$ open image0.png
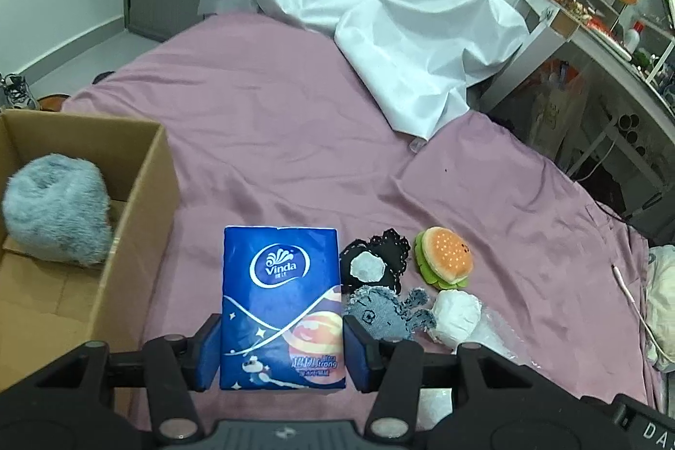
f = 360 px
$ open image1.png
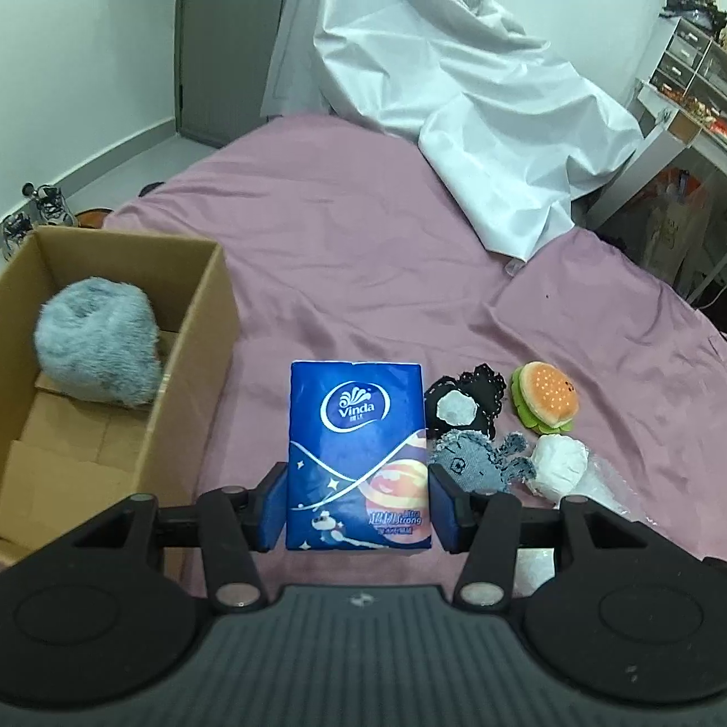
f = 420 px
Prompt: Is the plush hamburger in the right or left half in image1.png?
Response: right

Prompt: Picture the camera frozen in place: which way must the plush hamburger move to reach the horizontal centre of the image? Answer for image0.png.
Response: left

